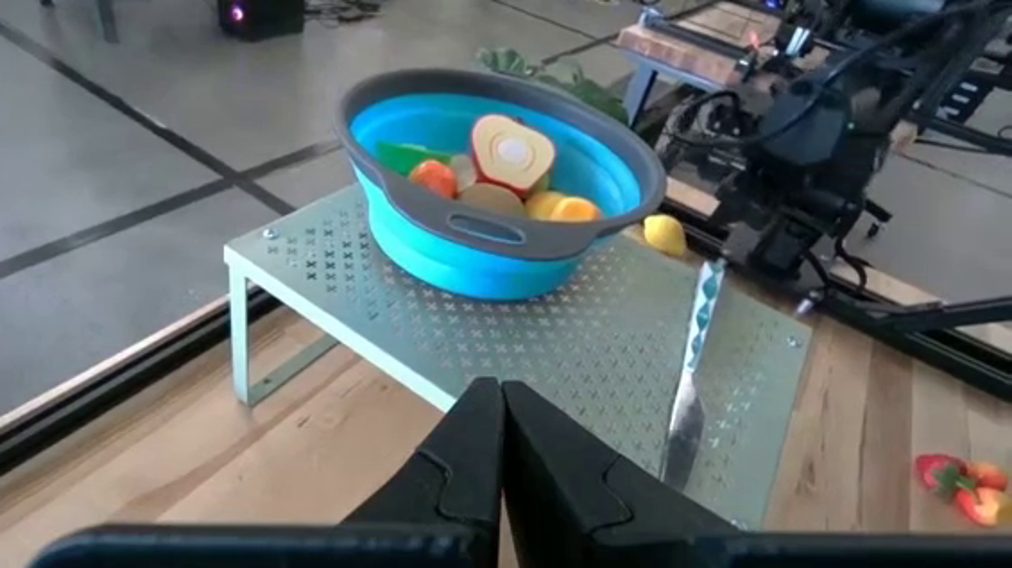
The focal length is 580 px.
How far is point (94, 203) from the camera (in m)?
1.97
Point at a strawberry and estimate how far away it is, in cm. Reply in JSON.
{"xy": [978, 468], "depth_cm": 50.0}
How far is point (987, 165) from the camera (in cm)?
363.3
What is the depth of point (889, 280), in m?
0.76
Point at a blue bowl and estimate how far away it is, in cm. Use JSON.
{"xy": [488, 246], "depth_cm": 25.2}
